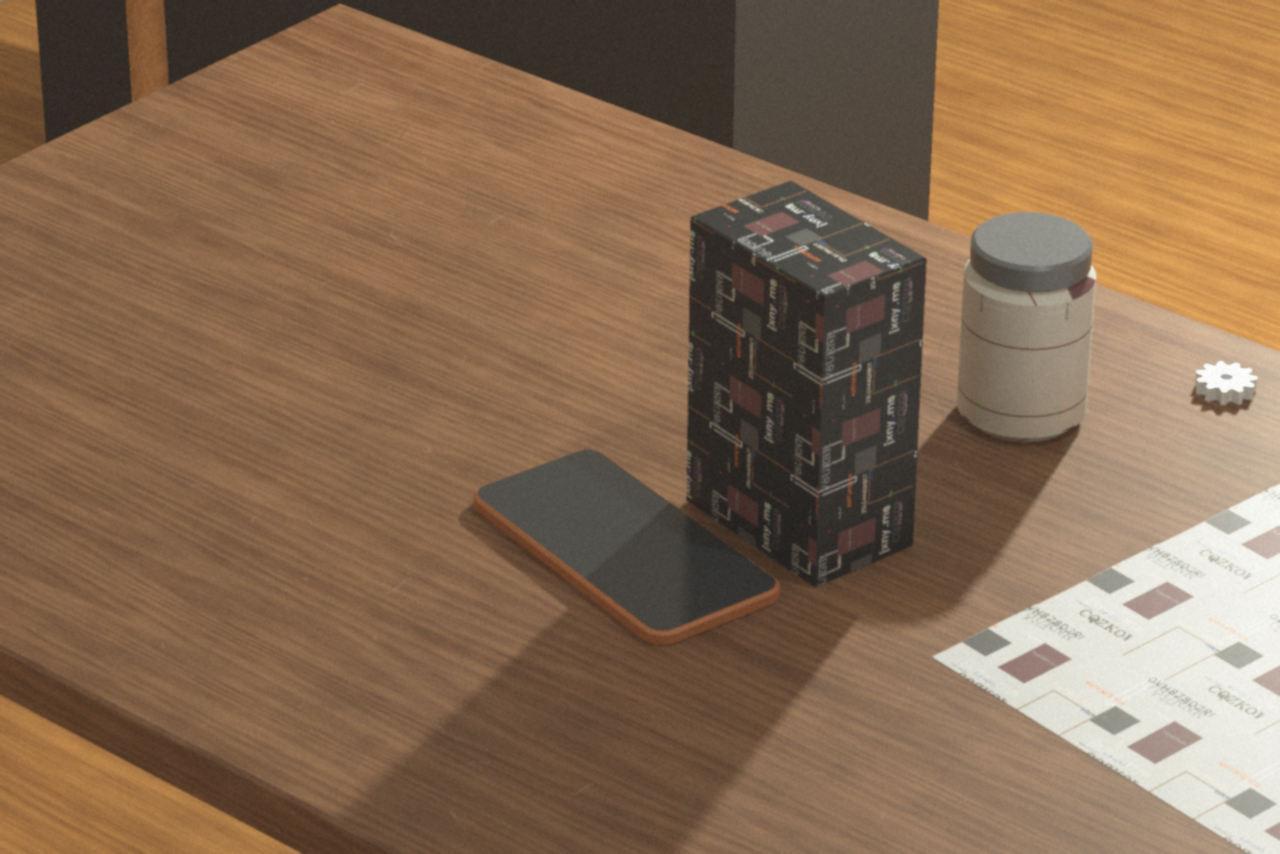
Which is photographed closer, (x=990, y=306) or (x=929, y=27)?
(x=990, y=306)

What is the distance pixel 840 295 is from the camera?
6.151ft

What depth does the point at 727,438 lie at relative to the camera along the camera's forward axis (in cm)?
197.0

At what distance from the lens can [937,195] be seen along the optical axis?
3607mm

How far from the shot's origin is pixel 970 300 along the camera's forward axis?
6.700ft

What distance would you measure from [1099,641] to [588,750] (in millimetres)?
255

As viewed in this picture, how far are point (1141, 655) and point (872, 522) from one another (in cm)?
14.7

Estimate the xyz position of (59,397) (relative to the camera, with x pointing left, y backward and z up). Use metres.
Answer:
(0.299, -2.100, 0.015)

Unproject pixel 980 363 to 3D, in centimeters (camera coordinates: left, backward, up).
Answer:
(-17.1, -205.0, 3.2)

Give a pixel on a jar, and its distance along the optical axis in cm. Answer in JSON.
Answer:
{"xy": [1026, 327], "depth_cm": 202.8}

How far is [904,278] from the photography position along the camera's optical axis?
6.226 ft

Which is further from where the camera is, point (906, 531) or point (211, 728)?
point (906, 531)

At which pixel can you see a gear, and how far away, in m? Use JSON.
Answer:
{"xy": [1225, 383], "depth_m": 2.105}

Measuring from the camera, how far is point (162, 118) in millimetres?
2376

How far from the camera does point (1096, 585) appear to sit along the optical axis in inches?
76.92

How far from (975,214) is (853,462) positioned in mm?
1671

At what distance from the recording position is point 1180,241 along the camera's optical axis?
353.6cm

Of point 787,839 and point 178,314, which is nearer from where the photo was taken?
point 787,839

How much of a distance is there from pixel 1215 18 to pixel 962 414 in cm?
192.7
